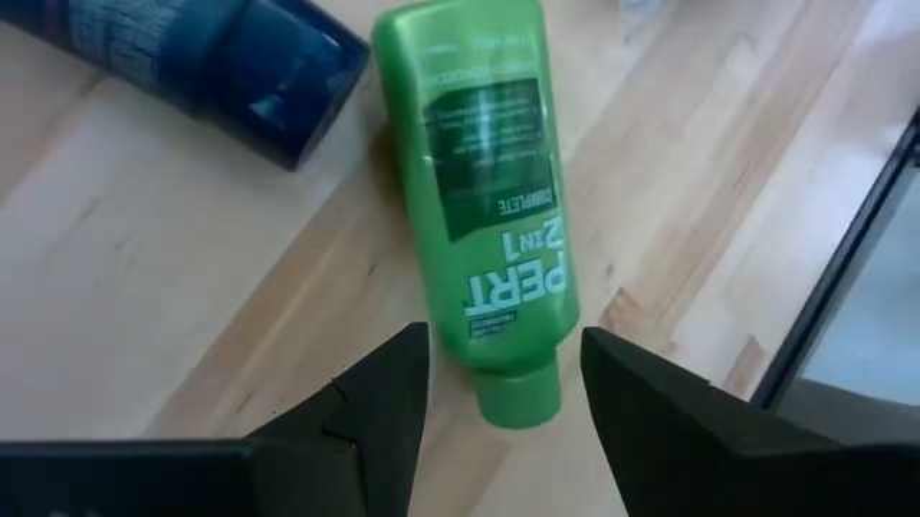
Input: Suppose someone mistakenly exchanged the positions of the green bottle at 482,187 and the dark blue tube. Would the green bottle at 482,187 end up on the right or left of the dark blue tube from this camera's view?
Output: left
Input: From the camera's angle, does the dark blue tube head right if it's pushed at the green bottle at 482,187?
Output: yes
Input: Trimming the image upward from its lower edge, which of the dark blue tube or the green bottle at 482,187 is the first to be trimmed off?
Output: the green bottle
